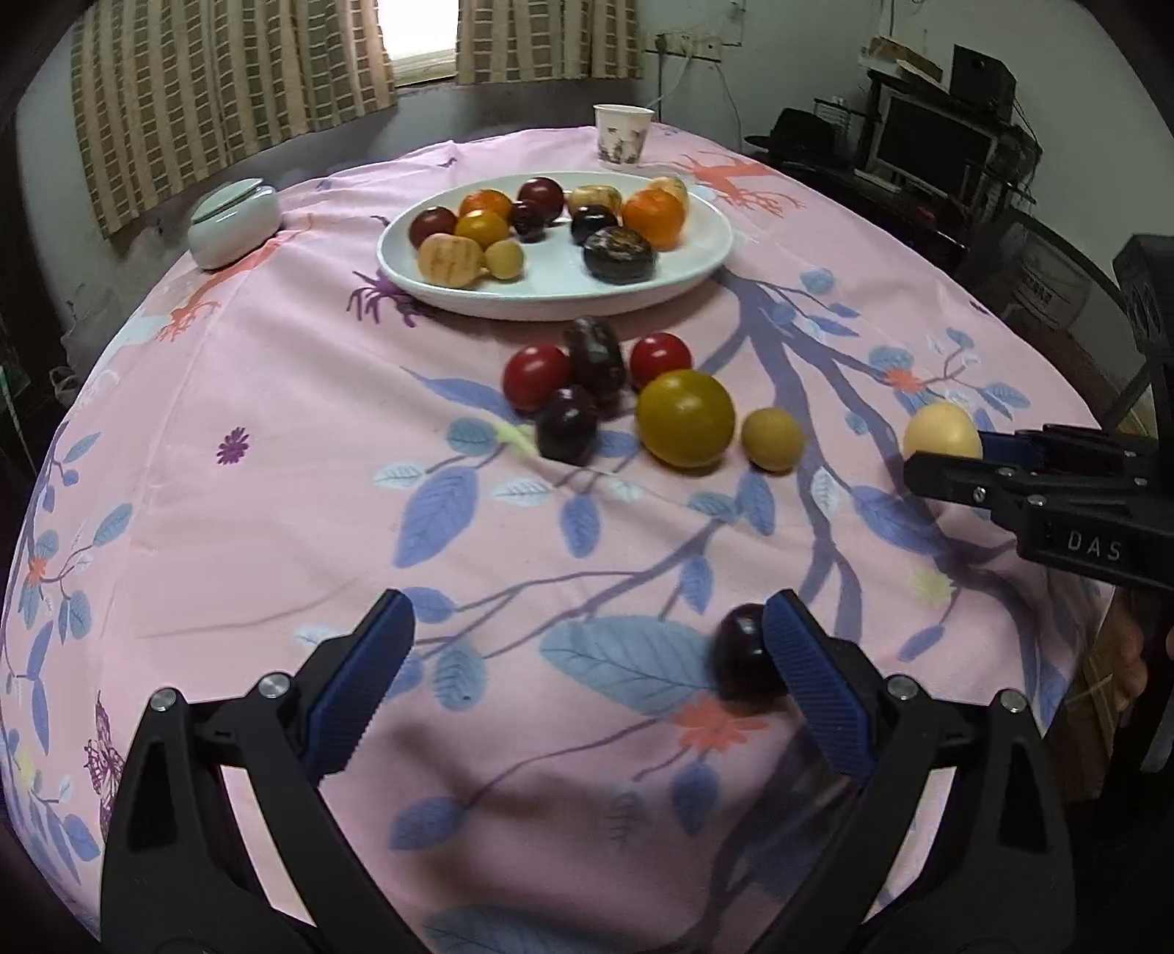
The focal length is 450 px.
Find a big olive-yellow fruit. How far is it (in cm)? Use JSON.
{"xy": [684, 416], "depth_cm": 16.5}
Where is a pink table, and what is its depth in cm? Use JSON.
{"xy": [293, 456], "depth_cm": 18.9}
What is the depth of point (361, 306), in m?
0.26
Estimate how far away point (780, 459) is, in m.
0.17
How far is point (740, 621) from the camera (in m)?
0.12
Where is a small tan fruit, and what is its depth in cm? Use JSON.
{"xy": [771, 438], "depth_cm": 17.0}
